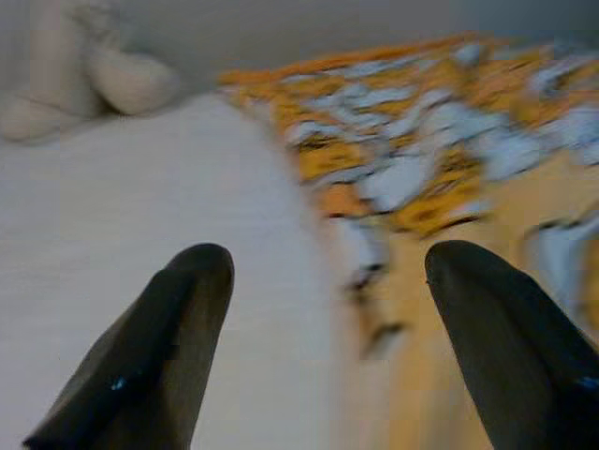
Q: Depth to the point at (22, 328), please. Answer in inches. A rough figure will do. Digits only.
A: 16
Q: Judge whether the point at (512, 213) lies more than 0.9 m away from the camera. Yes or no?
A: no
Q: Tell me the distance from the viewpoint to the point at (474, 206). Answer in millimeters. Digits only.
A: 312
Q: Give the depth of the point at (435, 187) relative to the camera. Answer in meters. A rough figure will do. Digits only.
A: 0.37
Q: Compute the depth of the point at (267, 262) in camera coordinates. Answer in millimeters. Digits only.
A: 406
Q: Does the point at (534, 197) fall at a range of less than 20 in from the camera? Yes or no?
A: yes
